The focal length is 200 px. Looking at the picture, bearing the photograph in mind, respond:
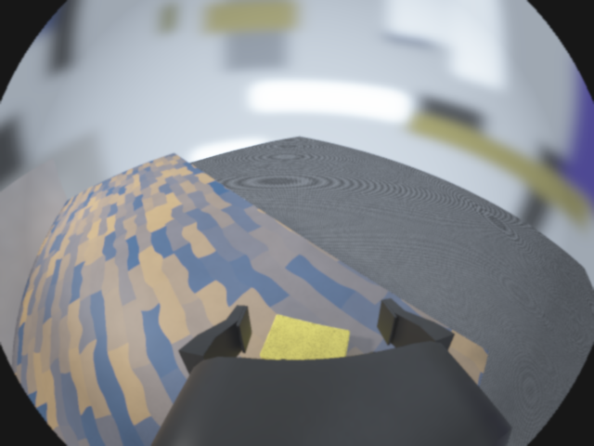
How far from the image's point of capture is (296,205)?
2293 millimetres

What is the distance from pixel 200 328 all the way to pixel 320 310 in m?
0.165

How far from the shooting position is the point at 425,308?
1.149m

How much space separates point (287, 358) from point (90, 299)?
0.382m

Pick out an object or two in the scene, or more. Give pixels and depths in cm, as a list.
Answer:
- sponge (303, 340): 19.2 cm

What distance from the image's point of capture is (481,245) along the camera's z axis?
1.658 metres

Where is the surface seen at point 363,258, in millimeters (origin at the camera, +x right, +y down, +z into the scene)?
(559, 301, 1594)

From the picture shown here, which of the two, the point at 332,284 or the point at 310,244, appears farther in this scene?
the point at 310,244

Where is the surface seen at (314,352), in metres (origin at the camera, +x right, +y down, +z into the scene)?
(0.018, 0.138, 0.180)

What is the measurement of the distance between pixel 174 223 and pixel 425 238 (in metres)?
2.168

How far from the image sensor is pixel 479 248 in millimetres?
1622

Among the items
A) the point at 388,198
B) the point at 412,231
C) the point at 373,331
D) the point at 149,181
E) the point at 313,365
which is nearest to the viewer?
the point at 313,365

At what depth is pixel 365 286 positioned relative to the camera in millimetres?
283

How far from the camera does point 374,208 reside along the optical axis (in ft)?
7.456

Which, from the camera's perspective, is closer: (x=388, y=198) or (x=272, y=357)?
(x=272, y=357)

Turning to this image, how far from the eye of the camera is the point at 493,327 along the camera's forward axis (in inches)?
33.88

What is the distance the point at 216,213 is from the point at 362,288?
35.9 centimetres

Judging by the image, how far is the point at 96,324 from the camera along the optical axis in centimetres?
17.6
